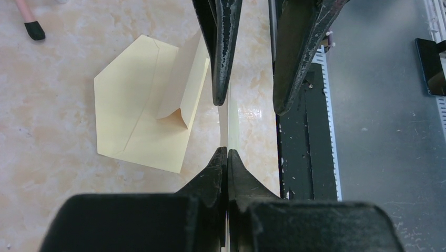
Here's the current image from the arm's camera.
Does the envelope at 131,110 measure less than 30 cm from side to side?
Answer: yes
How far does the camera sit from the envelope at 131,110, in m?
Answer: roughly 0.370 m
